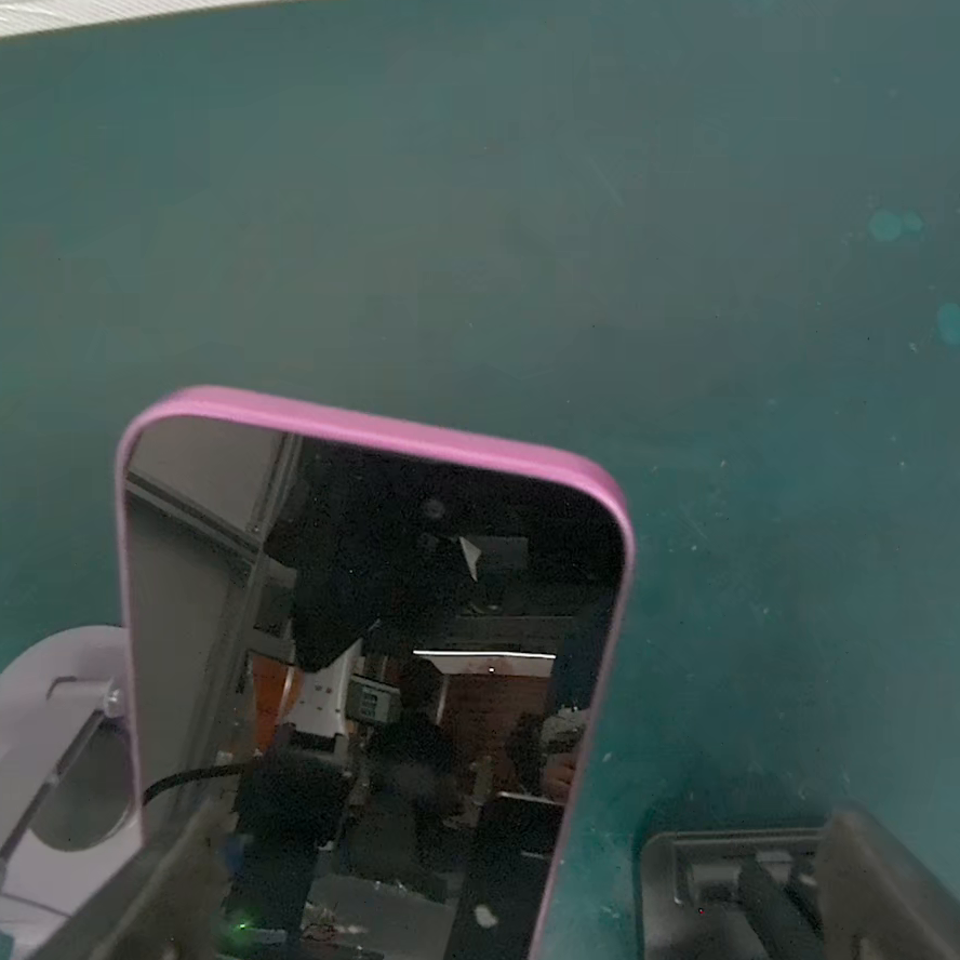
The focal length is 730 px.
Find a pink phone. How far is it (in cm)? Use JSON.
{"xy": [374, 581], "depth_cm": 10.0}
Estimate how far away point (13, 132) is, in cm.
27.8
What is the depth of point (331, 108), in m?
0.287
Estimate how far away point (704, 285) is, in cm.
27.4
